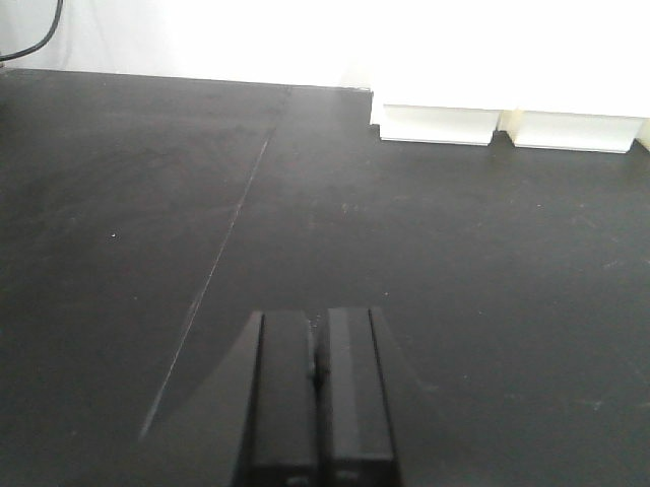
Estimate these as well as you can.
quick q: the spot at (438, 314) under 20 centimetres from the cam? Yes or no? No.
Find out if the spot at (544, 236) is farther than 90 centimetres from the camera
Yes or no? No.
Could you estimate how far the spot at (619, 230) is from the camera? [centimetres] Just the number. 44.2
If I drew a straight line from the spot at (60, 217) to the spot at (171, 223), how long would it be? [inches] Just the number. 3.7
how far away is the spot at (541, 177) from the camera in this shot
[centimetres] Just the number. 52.4
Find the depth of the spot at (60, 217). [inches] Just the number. 16.9
